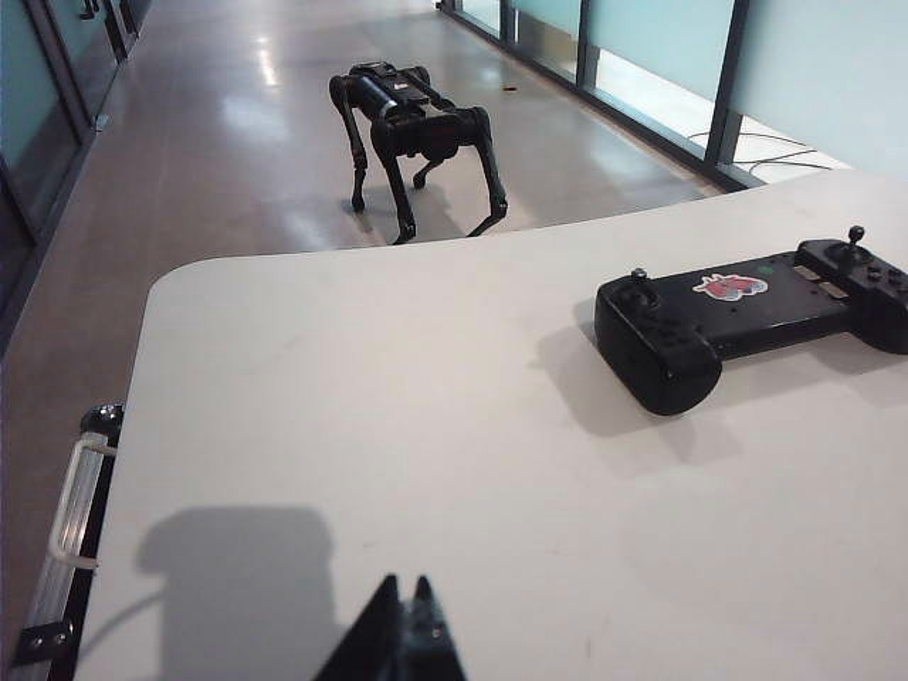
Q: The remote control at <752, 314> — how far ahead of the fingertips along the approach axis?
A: 32.0 cm.
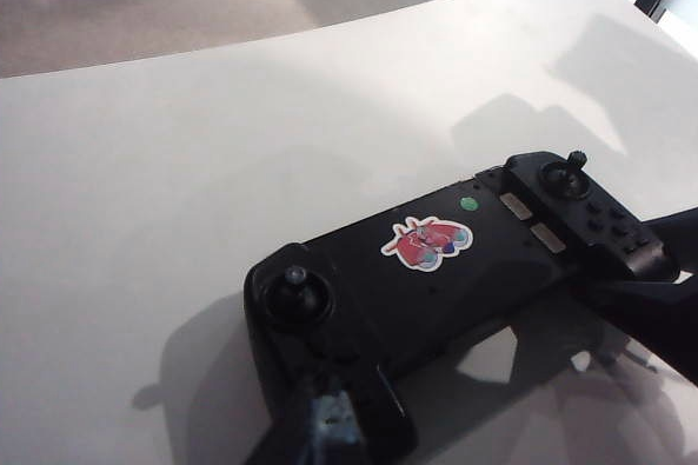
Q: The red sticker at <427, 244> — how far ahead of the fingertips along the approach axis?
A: 16.4 cm.
